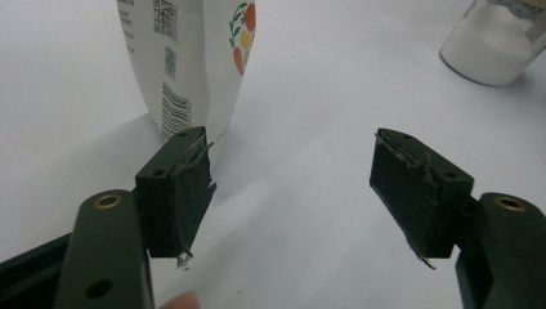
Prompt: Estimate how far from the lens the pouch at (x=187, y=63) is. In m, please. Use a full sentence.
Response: The pouch at (x=187, y=63) appears at a camera distance of 0.120 m.

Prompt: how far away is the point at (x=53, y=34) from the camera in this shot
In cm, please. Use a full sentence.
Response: Seen from the camera, the point at (x=53, y=34) lies at a depth of 22.1 cm.

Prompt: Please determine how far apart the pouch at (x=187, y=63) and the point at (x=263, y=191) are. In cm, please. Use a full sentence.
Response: A string stretched from the pouch at (x=187, y=63) to the point at (x=263, y=191) would measure 8.2 cm.

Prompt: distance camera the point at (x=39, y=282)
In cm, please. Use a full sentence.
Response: The estimated depth of the point at (x=39, y=282) from the camera is 6.0 cm.

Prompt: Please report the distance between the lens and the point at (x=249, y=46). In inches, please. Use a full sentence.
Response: The depth of the point at (x=249, y=46) is 5.8 in.

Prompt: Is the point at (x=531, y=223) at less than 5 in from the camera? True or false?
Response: true

